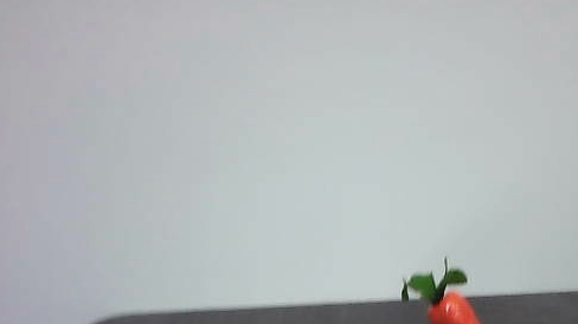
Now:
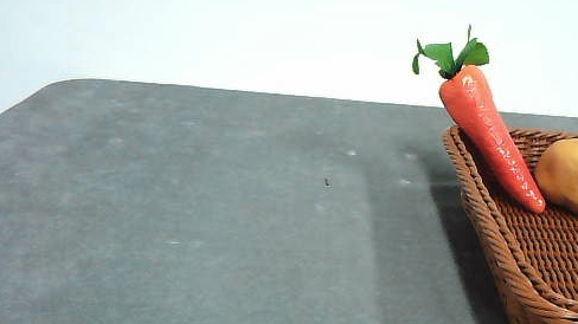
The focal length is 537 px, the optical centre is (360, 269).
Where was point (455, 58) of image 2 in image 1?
[437, 286]
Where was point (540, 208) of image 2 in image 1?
out of view
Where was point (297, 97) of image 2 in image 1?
[307, 306]
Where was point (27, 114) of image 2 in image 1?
out of view
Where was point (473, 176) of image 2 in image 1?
out of view
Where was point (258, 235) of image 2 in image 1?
out of view
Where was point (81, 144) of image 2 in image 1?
out of view
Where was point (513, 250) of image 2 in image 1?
out of view
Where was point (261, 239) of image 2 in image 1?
out of view
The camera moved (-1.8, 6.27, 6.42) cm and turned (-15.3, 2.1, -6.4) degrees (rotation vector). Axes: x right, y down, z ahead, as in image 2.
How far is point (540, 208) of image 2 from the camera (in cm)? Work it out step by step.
Same point in image 1: out of view, so can't triangulate
Depth ≈ 45.9 cm
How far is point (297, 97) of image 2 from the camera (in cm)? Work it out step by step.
Same point in image 1: (307, 306)
Lens distortion: small
Corrected for the turn = (307, 306) rotated by (15.3, -2.1, 6.4) degrees = (290, 154)
Shift in y = 154 - 97 = 57 px
Pixels from centre = 154 - 269 = -115 px
Depth = (focal length · move down - pixels from centre · move ahead) / shift = (537 · 6.27 - (-115) · 6.42) / 57 = (3366.99 - (-738.3)) / 57 = 4105.29 / 57 = 72.0 cm
